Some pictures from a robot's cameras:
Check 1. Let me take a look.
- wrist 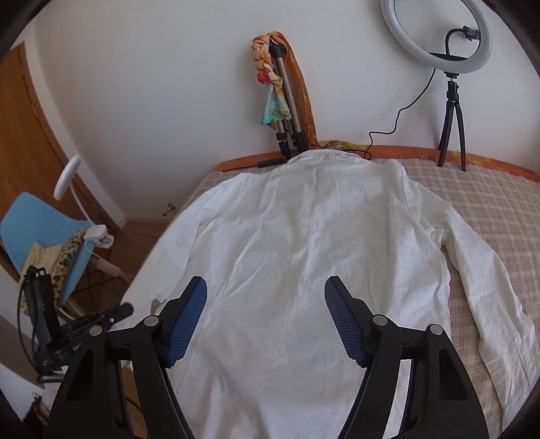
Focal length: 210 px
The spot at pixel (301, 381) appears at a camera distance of 0.173 meters.
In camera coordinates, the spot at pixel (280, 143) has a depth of 0.501 meters.
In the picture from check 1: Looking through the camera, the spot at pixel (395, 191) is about 0.303 meters away.
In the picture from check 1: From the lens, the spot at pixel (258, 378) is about 0.185 meters away.
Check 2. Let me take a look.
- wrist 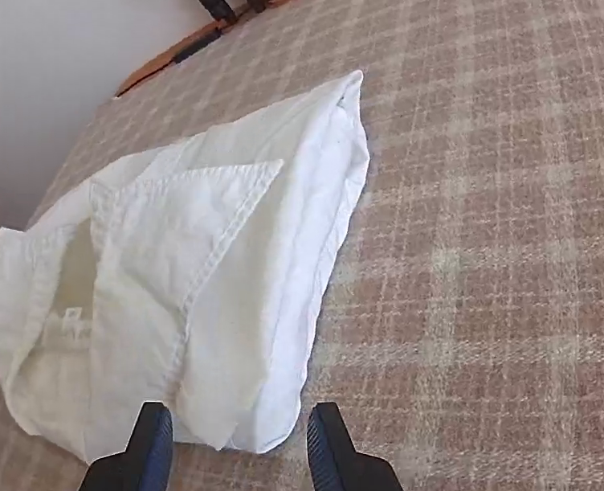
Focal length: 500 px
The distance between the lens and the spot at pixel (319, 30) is 0.377 meters.
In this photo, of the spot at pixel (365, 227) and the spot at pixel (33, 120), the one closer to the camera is the spot at pixel (365, 227).
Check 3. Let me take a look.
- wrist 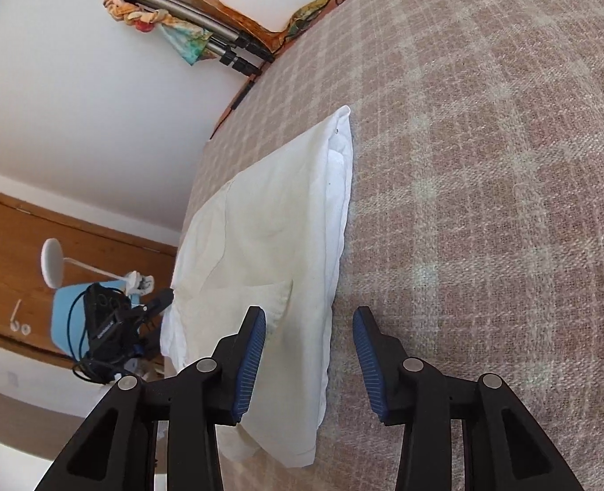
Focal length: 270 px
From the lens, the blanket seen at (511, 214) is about 0.075 meters away.
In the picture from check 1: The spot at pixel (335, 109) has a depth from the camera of 0.429 meters.
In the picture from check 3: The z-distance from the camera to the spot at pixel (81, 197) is 1.144 meters.
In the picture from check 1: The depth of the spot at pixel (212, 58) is 0.401 meters.
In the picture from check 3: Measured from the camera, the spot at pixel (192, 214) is 0.477 meters away.
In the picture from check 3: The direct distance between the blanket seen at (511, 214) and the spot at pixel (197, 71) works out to 0.582 meters.
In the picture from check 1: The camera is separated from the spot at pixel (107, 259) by 1.119 meters.
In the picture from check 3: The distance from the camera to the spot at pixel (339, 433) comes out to 0.111 meters.
